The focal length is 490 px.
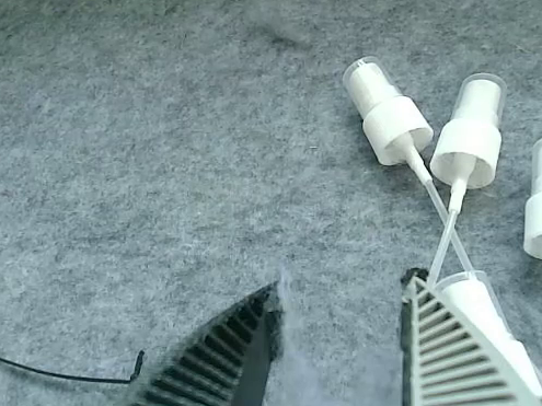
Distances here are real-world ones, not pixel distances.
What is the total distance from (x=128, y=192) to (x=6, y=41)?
150mm

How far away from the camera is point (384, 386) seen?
0.525 ft

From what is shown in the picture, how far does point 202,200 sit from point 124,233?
36mm

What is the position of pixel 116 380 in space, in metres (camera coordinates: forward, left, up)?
(0.185, 0.057, -0.066)

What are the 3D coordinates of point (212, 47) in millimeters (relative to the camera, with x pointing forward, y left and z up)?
(257, 29, 79)

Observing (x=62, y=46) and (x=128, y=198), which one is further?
(x=62, y=46)

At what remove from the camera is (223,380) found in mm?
97

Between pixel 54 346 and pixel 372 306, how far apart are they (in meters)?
0.127

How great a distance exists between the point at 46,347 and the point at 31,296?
26 millimetres

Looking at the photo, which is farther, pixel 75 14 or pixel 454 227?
pixel 75 14

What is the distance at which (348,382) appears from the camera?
0.164 meters

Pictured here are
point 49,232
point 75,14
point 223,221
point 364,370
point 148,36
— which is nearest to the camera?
point 364,370

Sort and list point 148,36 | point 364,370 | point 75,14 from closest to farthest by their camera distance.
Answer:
1. point 364,370
2. point 148,36
3. point 75,14

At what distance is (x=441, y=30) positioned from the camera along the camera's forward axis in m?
0.224

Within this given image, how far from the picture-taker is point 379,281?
6.98 inches

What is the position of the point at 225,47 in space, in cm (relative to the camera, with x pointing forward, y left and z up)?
(25.4, 2.3, 7.8)

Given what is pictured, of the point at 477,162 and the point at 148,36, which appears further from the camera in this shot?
the point at 148,36

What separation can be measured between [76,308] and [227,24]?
0.157m

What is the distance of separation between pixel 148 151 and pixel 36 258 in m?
0.068

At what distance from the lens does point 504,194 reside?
18.1 centimetres

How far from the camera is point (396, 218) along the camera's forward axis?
0.187m

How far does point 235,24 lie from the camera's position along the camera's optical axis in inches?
10.24

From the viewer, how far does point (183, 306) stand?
0.193 meters
